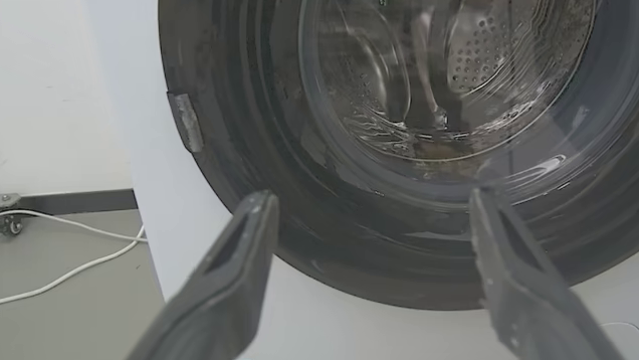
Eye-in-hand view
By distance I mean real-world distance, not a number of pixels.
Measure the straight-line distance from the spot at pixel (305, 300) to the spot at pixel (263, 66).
0.264 m

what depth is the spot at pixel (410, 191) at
0.480 m

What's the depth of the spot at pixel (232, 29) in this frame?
0.376 m

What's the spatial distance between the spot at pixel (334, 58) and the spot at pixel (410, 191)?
0.147 m

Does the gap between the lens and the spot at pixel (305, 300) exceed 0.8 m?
no

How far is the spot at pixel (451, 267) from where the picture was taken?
0.477 m

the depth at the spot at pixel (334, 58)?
0.434 m

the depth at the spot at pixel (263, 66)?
0.397 m

